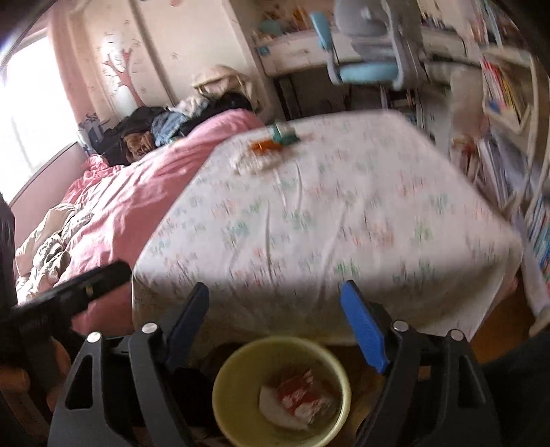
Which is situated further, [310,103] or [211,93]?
[310,103]

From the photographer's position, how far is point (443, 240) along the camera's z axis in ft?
0.514

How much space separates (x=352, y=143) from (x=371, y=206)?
19.5cm

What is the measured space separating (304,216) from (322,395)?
1.297 ft

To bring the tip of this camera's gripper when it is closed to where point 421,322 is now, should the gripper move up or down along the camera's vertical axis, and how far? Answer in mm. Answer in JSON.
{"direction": "down", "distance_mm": 52}

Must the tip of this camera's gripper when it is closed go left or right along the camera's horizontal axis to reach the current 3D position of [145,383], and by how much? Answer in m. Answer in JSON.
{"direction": "left", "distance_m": 0.040}

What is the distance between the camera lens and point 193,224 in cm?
31.1

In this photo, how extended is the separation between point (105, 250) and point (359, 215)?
44.7cm

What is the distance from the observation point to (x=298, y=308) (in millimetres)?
184

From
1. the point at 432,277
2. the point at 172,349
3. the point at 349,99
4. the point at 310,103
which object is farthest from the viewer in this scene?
the point at 310,103

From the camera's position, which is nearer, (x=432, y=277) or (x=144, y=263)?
(x=432, y=277)

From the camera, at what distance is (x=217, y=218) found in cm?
30.3

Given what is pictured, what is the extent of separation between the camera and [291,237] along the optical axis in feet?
0.751

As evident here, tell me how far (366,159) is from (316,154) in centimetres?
9.5

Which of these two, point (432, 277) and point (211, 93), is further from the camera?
point (211, 93)

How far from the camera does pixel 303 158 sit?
368mm

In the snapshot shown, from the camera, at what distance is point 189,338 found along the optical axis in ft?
0.257

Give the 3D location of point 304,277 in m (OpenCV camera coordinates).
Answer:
(0.027, 0.041, 0.186)

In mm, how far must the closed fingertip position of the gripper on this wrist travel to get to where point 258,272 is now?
80

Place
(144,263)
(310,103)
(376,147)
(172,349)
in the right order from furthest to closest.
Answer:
1. (310,103)
2. (376,147)
3. (144,263)
4. (172,349)

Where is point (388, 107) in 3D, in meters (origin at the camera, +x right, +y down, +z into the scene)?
(0.529, -0.578, 0.762)

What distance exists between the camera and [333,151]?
357mm

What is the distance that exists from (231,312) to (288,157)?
0.295m

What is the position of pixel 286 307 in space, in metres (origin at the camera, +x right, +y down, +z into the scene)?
(0.010, 0.071, 0.188)

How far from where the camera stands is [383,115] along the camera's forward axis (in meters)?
0.436

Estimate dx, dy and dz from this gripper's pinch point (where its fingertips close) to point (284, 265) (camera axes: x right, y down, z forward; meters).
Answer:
(0.008, -0.003, 0.074)

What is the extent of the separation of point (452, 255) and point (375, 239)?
0.268 ft
